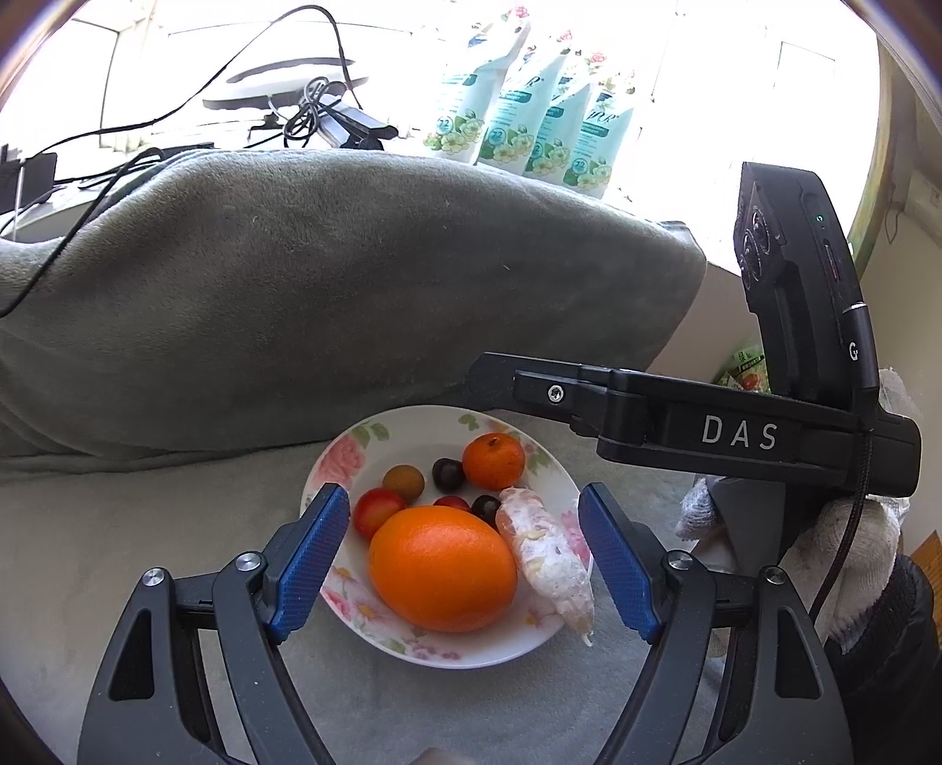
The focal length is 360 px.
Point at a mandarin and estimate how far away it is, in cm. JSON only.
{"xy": [492, 461], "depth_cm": 22.0}
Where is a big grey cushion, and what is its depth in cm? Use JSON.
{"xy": [294, 283], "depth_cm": 15.9}
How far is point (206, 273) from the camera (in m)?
0.130
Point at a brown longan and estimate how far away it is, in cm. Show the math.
Location: (403, 481)
Endpoints: (388, 470), (422, 492)
Apparent size = sqrt((422 - 388)^2 + (492 - 470)^2) = 40 px
True size: about 2.6 cm
Distance = focal length * true size / apparent size = 360 * 2.6 / 40 = 23.4 cm
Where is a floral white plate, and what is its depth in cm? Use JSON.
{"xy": [413, 429], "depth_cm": 25.2}
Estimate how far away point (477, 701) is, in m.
0.142
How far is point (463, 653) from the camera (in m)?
0.144
